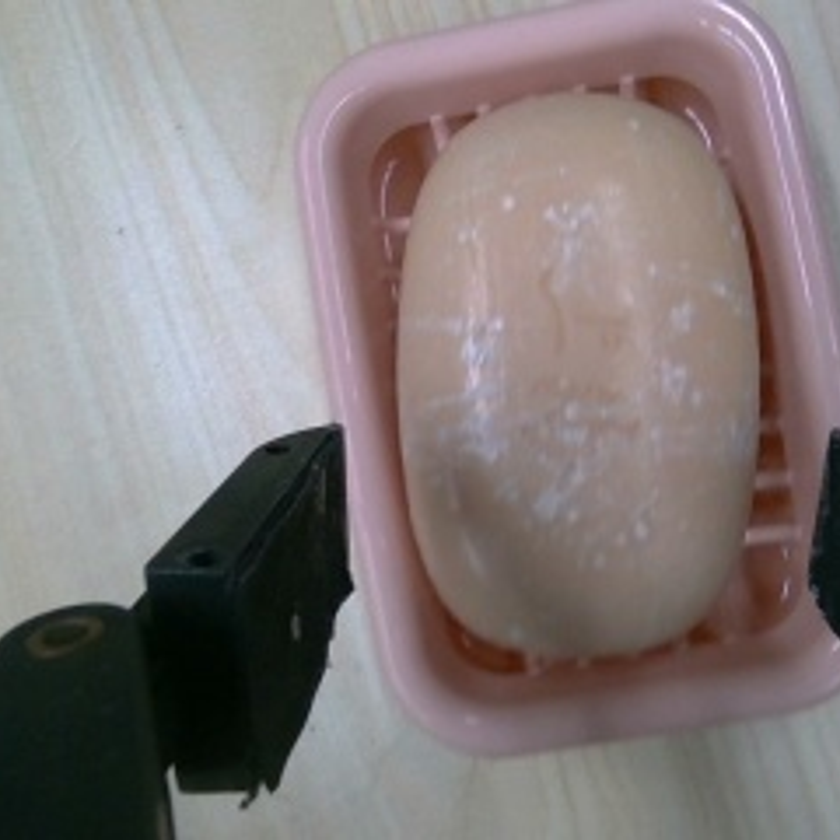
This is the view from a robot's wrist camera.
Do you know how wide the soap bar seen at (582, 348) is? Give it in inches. 2.2 in
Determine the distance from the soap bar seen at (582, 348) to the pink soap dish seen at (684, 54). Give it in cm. 5.5 cm
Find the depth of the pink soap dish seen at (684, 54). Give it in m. 0.125 m
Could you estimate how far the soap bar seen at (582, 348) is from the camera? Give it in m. 0.112 m
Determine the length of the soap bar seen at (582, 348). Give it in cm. 8.8 cm
